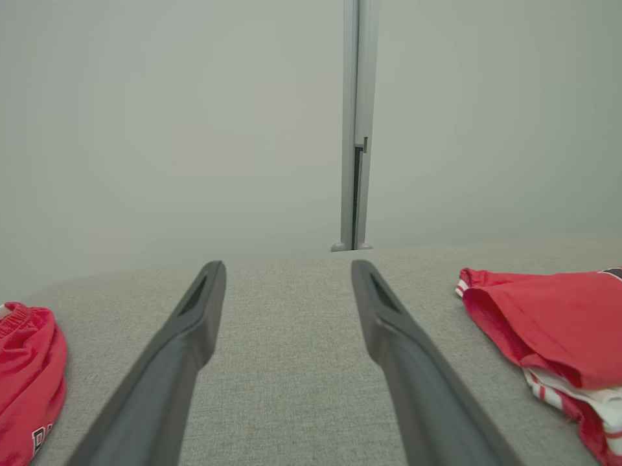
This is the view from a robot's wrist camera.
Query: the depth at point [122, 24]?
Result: Roughly 60.7 centimeters.
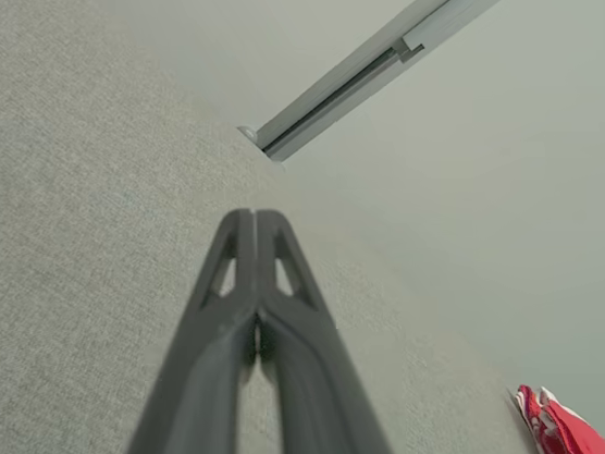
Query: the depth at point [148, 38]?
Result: Roughly 71.0 centimeters.
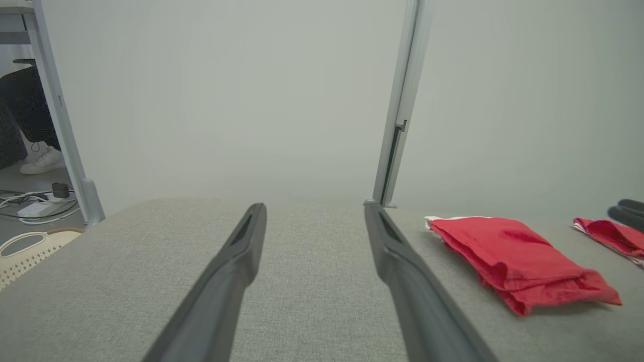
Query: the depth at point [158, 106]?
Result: Roughly 70.9 centimeters.
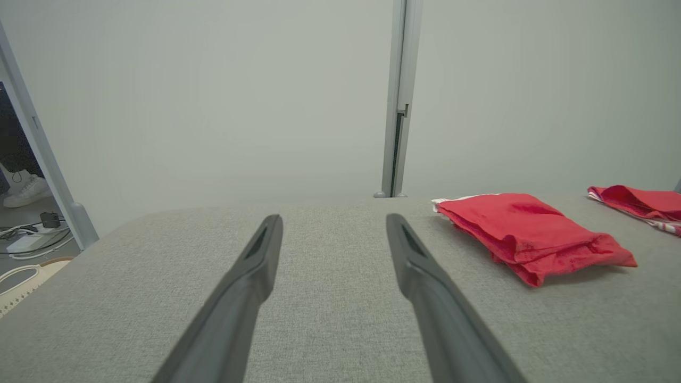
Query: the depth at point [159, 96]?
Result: Roughly 67.1 centimeters.
